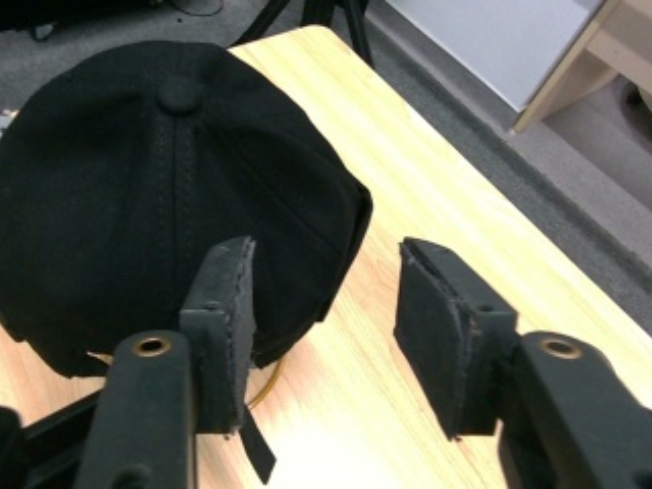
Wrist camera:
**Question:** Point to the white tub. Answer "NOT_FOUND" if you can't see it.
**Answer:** NOT_FOUND

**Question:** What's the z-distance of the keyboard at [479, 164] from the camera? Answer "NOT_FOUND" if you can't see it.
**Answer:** NOT_FOUND

